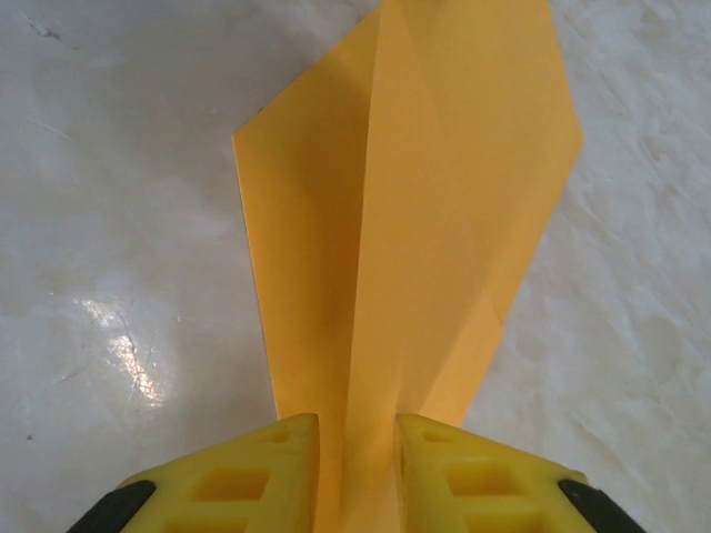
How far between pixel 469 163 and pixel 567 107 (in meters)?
0.08

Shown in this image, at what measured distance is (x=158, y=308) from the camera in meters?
0.10

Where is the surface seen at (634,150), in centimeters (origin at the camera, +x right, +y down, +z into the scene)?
(12.6, -5.4, 19.5)

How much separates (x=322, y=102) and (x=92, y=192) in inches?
2.84

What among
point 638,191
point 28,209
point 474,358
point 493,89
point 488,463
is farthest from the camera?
point 638,191

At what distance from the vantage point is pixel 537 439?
0.12 m

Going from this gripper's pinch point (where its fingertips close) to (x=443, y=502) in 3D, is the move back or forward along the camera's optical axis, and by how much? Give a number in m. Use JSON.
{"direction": "back", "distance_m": 0.034}

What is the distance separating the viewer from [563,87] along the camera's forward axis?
0.19 metres

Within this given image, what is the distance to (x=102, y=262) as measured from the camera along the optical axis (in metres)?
0.10

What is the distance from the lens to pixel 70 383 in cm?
9.1

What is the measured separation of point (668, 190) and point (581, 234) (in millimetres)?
67

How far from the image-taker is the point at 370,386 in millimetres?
102

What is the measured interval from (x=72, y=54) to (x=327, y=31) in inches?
3.18

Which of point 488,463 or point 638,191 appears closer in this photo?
point 488,463

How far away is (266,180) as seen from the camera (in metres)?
0.12

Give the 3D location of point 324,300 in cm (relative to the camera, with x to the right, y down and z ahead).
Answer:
(-0.8, 0.7, 11.2)

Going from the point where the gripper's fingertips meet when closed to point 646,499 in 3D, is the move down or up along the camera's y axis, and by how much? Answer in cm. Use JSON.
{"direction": "down", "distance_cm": 3.3}

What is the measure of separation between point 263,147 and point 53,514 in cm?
9.8

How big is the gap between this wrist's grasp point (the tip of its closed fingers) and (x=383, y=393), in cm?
1.3

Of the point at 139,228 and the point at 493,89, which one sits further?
the point at 493,89

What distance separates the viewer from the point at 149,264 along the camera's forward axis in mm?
105

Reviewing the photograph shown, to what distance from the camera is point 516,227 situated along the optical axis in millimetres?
144

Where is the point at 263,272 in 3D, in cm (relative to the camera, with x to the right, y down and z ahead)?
(-2.4, 0.0, 11.3)

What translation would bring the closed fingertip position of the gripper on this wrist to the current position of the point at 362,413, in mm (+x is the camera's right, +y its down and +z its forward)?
(1, -3, 5)

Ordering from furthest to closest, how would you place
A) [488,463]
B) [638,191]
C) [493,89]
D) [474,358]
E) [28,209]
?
[638,191]
[493,89]
[474,358]
[28,209]
[488,463]

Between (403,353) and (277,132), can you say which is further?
(277,132)
